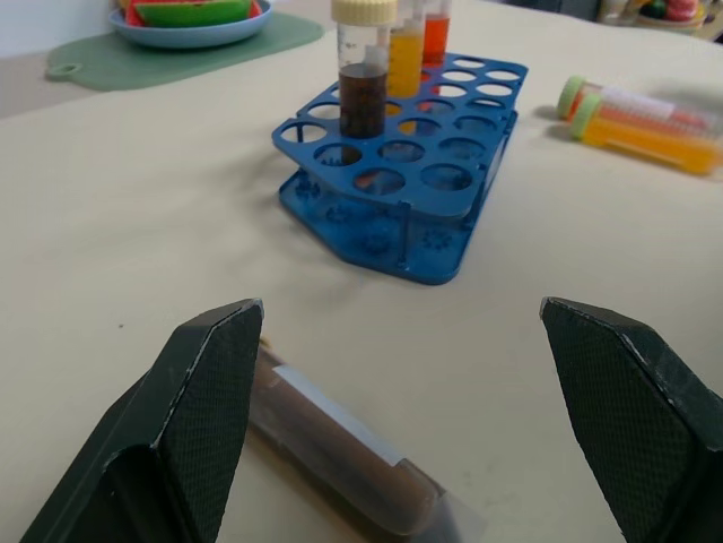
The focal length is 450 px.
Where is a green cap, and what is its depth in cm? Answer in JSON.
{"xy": [576, 82], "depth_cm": 38.3}
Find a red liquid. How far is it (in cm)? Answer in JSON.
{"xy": [437, 27], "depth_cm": 35.4}
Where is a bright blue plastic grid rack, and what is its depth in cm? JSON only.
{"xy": [392, 200], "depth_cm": 22.5}
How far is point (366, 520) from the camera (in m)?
0.150
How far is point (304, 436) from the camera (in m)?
0.153
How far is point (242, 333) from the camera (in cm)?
9.1
